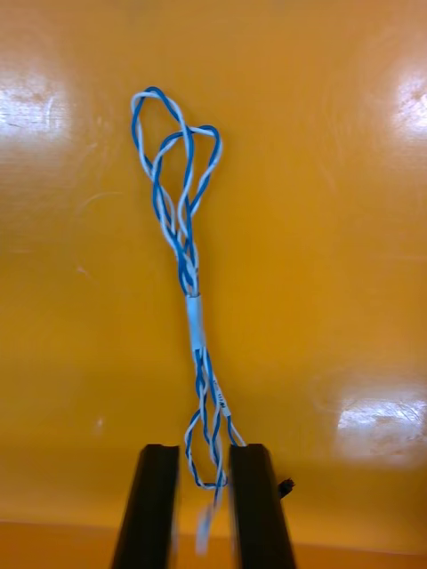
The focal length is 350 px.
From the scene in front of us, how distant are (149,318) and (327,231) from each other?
0.066m

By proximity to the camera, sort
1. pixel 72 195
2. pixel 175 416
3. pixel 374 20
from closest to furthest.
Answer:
1. pixel 374 20
2. pixel 72 195
3. pixel 175 416

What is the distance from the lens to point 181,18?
0.305 feet

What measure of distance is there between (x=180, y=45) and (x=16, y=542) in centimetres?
20.4

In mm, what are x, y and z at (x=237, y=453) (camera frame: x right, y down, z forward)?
(9, 49, 100)

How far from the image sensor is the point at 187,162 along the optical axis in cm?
10.4

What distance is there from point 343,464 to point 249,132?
0.130 meters

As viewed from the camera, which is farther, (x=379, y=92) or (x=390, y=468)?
(x=390, y=468)

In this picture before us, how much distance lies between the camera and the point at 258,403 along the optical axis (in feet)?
0.432

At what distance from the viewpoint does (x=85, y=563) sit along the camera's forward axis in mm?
147

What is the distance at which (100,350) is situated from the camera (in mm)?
128

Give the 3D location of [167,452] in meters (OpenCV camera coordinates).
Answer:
(-0.011, 0.048, 0.099)

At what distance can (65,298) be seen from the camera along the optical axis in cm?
12.2

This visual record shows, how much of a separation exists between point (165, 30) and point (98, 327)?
94mm

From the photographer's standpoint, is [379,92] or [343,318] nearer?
[379,92]

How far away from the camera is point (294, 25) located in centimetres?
9.2

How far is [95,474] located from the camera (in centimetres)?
14.8

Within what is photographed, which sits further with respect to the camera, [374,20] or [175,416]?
[175,416]

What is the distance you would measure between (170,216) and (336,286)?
0.192 ft

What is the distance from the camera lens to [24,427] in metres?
0.142

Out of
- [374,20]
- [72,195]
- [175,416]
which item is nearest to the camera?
[374,20]

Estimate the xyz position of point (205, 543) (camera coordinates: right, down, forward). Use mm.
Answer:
(0, 116, 155)

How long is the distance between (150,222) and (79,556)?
0.480ft
